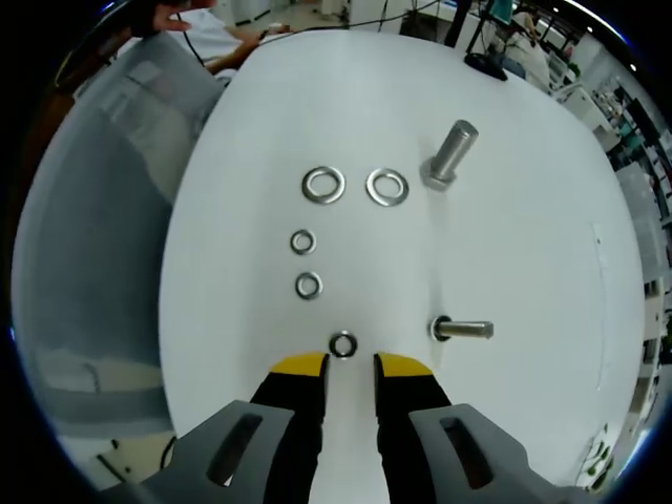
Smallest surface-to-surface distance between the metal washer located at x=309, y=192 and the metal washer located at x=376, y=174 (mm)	17
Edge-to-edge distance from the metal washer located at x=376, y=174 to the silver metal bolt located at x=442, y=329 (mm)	91
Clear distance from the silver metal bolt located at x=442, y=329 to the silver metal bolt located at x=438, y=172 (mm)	103
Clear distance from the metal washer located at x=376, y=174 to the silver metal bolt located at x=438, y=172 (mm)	16
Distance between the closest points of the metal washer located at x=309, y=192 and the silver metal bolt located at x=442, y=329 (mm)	115
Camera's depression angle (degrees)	74
